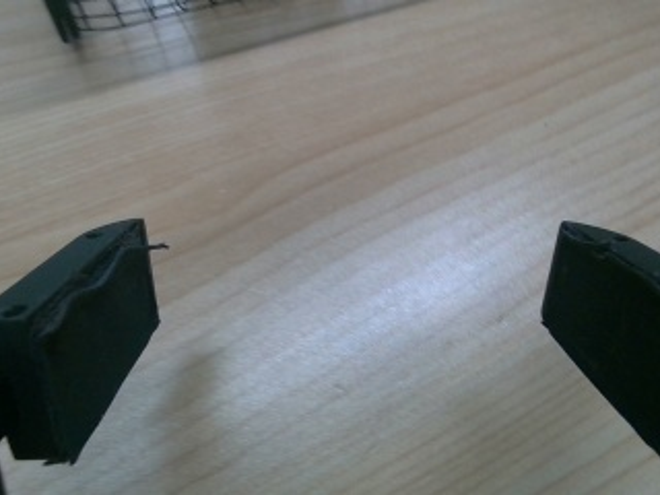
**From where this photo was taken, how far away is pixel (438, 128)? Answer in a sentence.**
I'd estimate 16.5 centimeters.

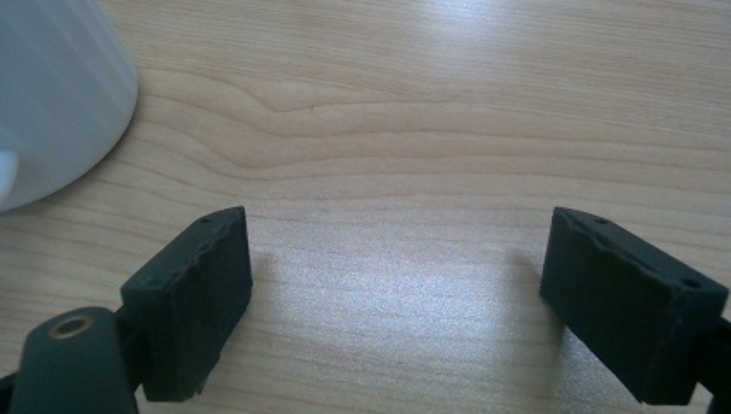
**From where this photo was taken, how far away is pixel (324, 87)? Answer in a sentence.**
I'd estimate 13.9 centimeters.

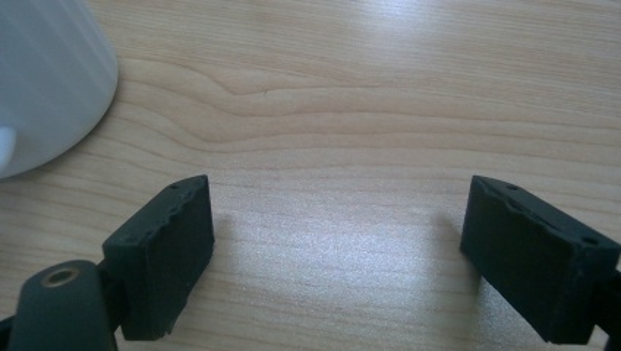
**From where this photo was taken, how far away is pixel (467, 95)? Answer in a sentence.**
I'd estimate 13.3 centimeters.

